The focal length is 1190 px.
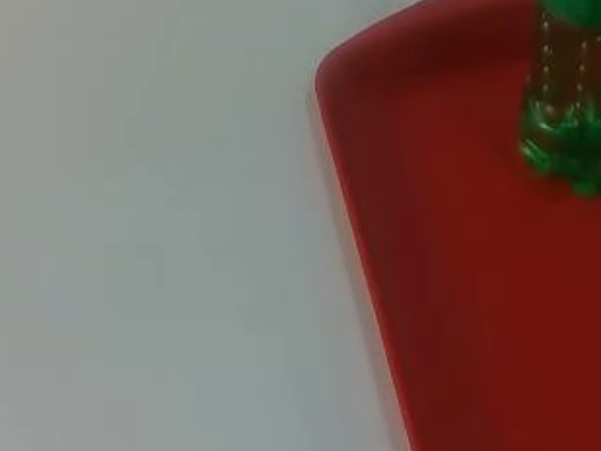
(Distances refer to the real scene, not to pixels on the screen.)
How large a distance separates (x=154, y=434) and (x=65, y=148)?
0.174 meters

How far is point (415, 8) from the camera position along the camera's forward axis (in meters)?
0.596

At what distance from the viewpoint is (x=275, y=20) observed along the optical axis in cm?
63.6

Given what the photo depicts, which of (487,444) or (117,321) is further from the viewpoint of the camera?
(117,321)

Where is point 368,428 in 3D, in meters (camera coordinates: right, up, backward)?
(0.026, -0.079, -0.459)

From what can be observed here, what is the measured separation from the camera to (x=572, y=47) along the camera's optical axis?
48.3 centimetres

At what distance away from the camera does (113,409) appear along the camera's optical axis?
0.472 meters

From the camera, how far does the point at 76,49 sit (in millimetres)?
629

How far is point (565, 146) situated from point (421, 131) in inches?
2.97

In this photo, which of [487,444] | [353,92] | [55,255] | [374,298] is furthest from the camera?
[353,92]

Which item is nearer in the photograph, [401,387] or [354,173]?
[401,387]

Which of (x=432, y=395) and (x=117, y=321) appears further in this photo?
(x=117, y=321)

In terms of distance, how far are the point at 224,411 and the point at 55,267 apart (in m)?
0.111

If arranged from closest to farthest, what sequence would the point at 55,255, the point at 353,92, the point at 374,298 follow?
the point at 374,298 < the point at 55,255 < the point at 353,92

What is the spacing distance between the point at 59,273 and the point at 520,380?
0.669 feet

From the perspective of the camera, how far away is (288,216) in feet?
1.766

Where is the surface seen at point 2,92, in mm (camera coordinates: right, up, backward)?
(-149, 66, -609)

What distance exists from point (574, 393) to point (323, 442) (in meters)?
0.101

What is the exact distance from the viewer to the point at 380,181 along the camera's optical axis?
55.0 centimetres

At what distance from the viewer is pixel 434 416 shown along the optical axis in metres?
0.457

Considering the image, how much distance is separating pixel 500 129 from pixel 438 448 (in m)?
0.184

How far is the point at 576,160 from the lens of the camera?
0.528 meters

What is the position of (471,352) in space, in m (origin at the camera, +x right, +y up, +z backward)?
(0.069, -0.052, -0.480)
